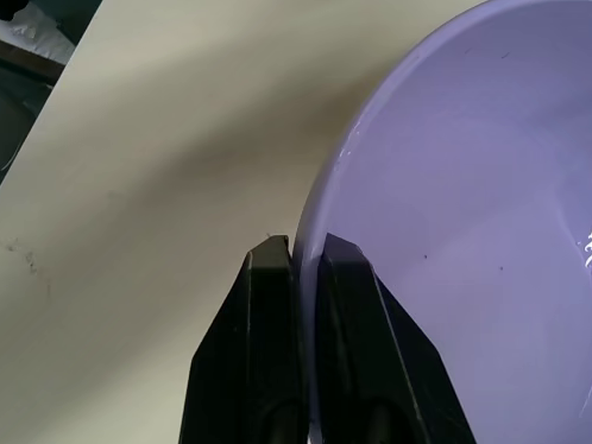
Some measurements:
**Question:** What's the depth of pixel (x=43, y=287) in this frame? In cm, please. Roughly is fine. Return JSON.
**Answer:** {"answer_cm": 21}

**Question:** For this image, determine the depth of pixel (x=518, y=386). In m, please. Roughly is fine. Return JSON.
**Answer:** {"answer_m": 0.14}

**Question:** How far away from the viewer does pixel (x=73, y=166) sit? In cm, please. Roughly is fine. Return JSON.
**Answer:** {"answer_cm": 23}

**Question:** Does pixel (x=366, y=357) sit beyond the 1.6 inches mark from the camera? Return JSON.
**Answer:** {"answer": true}

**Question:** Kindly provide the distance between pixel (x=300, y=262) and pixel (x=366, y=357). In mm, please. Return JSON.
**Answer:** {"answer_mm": 22}

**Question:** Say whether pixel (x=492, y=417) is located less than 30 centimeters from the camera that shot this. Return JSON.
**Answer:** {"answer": true}

